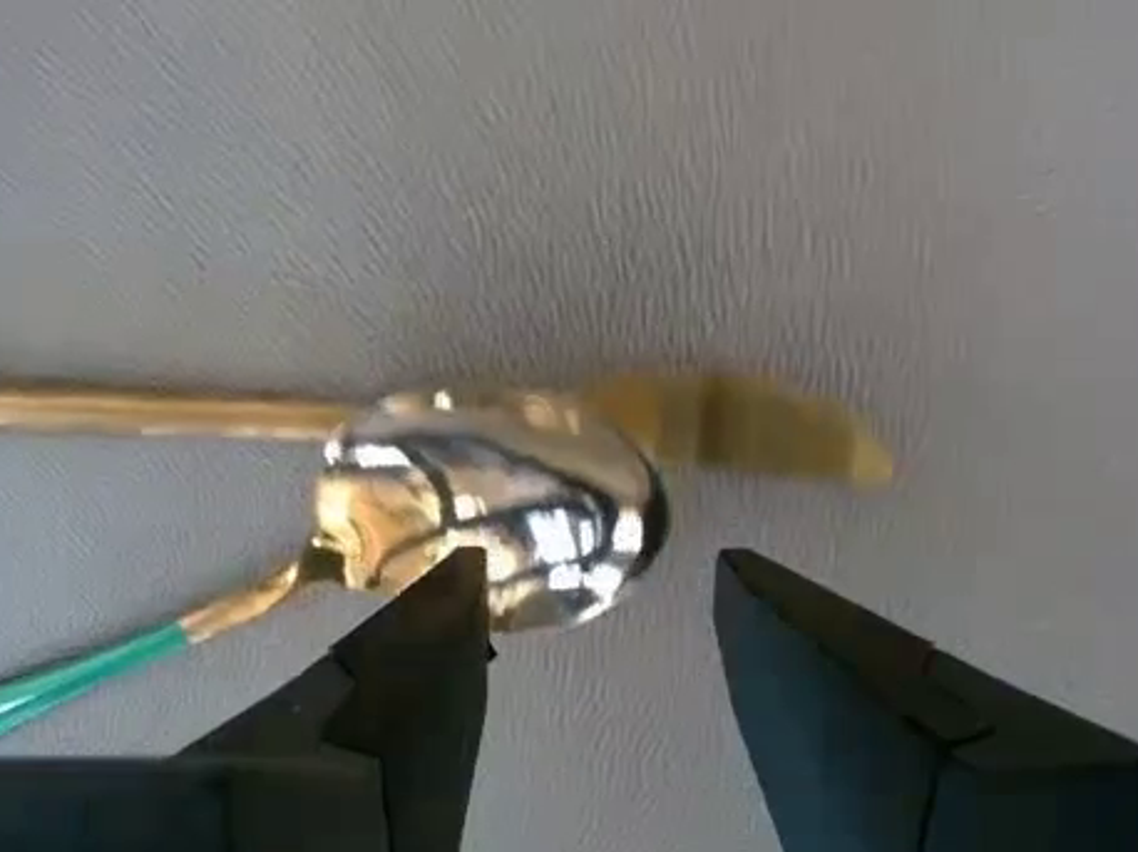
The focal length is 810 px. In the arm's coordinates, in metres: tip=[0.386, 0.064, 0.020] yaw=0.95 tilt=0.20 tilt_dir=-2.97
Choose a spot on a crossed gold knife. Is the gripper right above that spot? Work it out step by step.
Crossed gold knife: pixel (43, 413)
Spot straight below the gripper: (622, 534)
Offset right in the picture ≈ -0.108 m
Offset up in the picture ≈ 0.016 m
Picture right, in the arm's axes = (cos(yaw), sin(yaw)) = (cos(0.95), sin(0.95)) = (0.582, 0.813)
Picture up, in the arm's axes = (-sin(yaw), cos(yaw)) = (-0.813, 0.582)
Move = offset right × picture right + offset up × picture up = -0.108 × (0.582, 0.813) + 0.016 × (-0.813, 0.582) = (-0.076, -0.078) m
Target = tip + move = (0.386, 0.064) + (-0.076, -0.078) = (0.310, -0.014) m
Distance to move = √((-0.076)² + (-0.078)²) = 0.109 m
Lined up (within 0.02 m)? 0.109 ≥ 0.02, so no
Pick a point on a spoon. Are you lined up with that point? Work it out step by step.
Spoon: pixel (490, 522)
Spot straight below the gripper: (622, 534)
Offset right in the picture ≈ -0.022 m
Offset up in the picture ≈ 0.001 m
Picture right, in the arm's axes = (cos(yaw), sin(yaw)) = (cos(0.95), sin(0.95)) = (0.582, 0.813)
Picture up, in the arm's axes = (-sin(yaw), cos(yaw)) = (-0.813, 0.582)
Move = offset right × picture right + offset up × picture up = -0.022 × (0.582, 0.813) + 0.001 × (-0.813, 0.582) = (-0.014, -0.017) m
Target = tip + move = (0.386, 0.064) + (-0.014, -0.017) = (0.372, 0.047) m
Distance to move = √((-0.014)² + (-0.017)²) = 0.022 m
Lined up (within 0.02 m)? 0.022 ≥ 0.02, so no
